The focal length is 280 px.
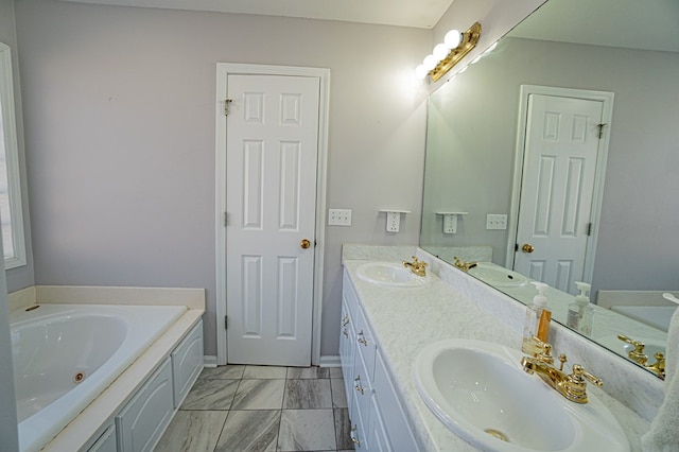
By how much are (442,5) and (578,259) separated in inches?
65.6

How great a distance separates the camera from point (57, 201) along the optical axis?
1894mm

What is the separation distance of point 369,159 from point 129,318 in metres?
1.89

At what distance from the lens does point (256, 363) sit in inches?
81.9

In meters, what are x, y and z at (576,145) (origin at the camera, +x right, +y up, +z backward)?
(0.77, 0.26, -0.90)

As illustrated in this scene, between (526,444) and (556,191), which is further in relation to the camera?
(556,191)

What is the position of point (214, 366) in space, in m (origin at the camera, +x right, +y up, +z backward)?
(-0.93, -1.05, -2.05)

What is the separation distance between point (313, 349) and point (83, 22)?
8.93 ft

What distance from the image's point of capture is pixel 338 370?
2070 millimetres

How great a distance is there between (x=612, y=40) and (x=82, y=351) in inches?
113

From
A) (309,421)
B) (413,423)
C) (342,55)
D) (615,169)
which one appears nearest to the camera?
(413,423)

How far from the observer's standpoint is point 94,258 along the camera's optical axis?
196cm

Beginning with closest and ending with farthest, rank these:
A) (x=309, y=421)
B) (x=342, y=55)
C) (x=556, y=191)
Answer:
1. (x=556, y=191)
2. (x=309, y=421)
3. (x=342, y=55)

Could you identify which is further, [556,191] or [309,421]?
[309,421]

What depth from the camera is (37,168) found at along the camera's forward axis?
6.10 ft

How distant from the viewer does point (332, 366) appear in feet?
6.88

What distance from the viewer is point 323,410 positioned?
1.68 metres

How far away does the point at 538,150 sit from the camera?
1.05 m

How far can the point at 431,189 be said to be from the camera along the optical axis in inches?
76.2

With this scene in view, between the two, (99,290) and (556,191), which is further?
(99,290)

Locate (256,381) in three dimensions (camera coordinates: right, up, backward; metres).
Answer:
(-0.58, -1.08, -1.92)

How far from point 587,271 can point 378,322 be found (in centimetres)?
70

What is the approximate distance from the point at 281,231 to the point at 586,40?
1.75 meters
